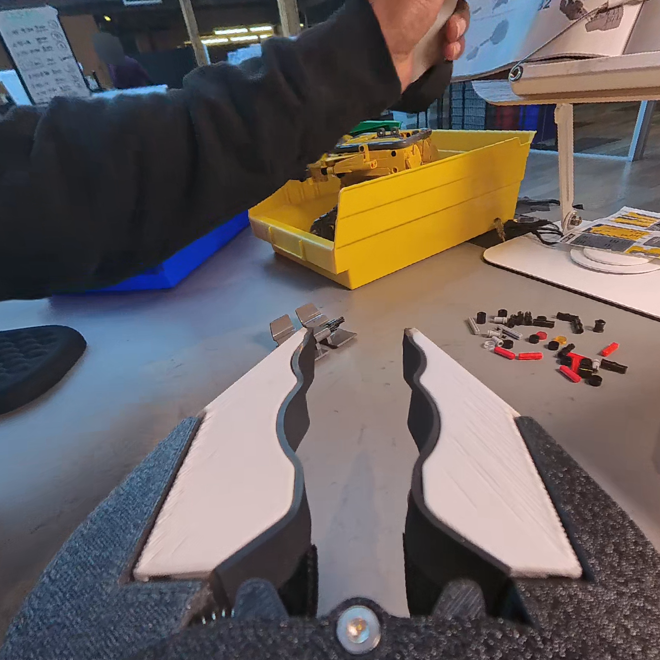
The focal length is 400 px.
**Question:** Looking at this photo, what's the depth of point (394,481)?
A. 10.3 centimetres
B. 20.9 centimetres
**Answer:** B

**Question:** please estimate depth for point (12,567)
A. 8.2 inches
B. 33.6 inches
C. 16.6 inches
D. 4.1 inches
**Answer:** A

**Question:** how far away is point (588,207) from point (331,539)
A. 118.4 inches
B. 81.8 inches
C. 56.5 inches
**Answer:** A

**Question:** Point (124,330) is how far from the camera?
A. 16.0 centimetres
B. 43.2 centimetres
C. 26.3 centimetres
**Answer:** B

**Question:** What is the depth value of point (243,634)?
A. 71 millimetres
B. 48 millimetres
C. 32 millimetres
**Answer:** B

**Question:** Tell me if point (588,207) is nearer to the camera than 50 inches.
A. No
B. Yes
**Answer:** A

